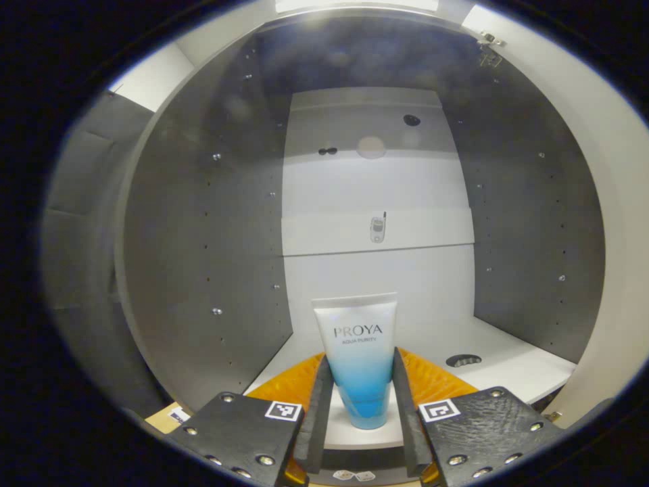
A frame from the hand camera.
### Estimate the distance between the camera and the white shelf seen at (x=510, y=365). Reply in plain English.
Its depth is about 14.5 cm.

### Estimate the distance between the camera and the white-and-blue tube seen at (x=360, y=358). Reply in plain English.
Its depth is about 10.6 cm.

### Estimate the distance between the camera and the open cabinet seen at (x=213, y=223). Reply in plain English.
Its depth is about 20.3 cm.

### Estimate the distance between the camera and the spot at pixel (x=259, y=262). Reply in plain English.
Its depth is about 31.1 cm.

### Estimate the distance between the camera and the spot at pixel (x=205, y=184). Reply in plain English.
Its depth is about 18.6 cm.

### Estimate the distance between the camera and the spot at pixel (x=439, y=185). Reply in plain English.
Its depth is about 38.4 cm.

### For this image, is the camera closer to the spot at pixel (x=459, y=310) or not, when compared with the spot at pixel (x=199, y=322)? Reply YES or NO.
NO

### Range to the spot at pixel (x=214, y=187)? Reply in plain English.
About 20.2 cm from the camera.

